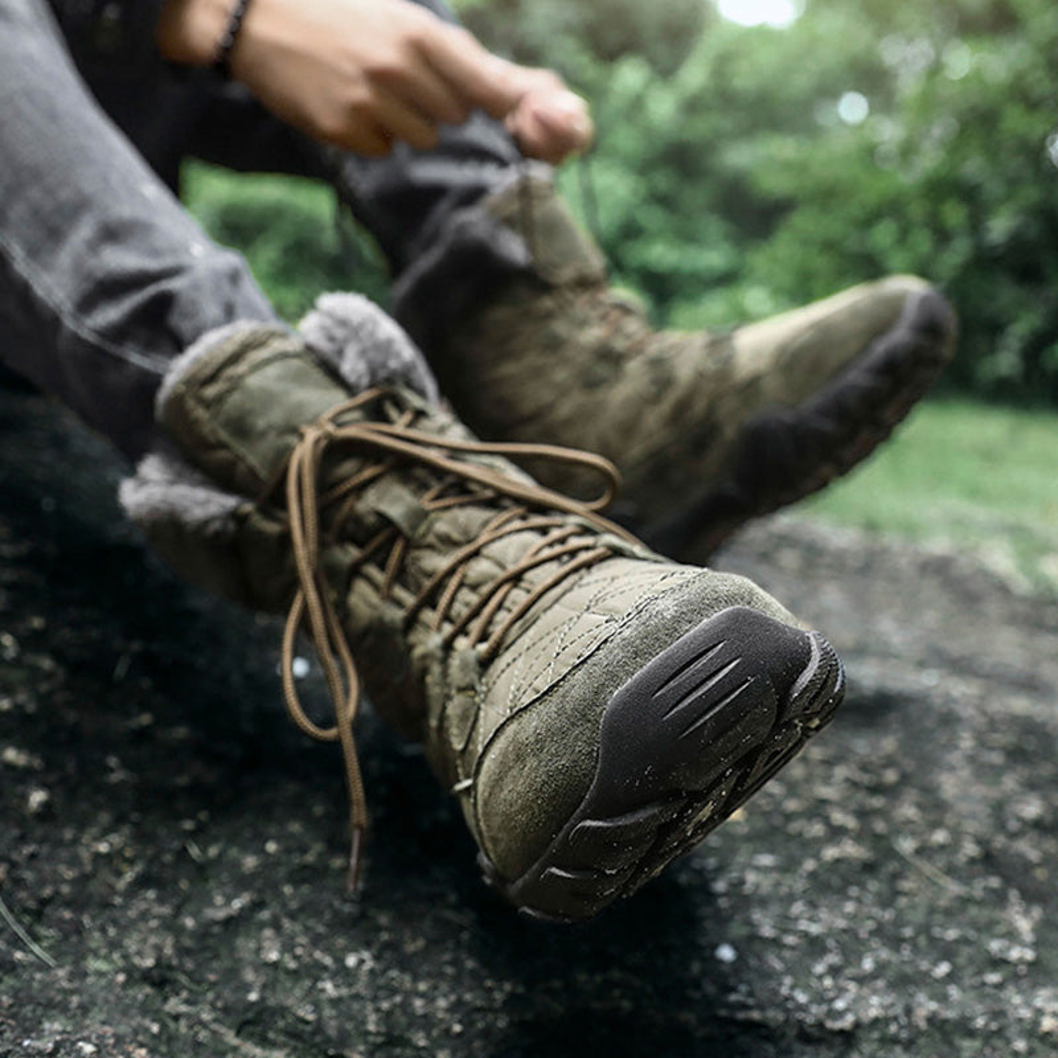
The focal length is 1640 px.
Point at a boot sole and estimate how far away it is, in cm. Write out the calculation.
Pixel: (681, 758)
Endpoints: (528, 914), (803, 634)
Span in pixels = √((803 - 528)² + (914 - 634)²) = 392 px
Physical span ≈ 12.4 cm
Distance = focal length × physical span / span in pixels = 1640 × 12.4 / 392 = 51.9 cm
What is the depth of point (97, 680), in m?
0.71
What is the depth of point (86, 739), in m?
0.68
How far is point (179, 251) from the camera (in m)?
0.65
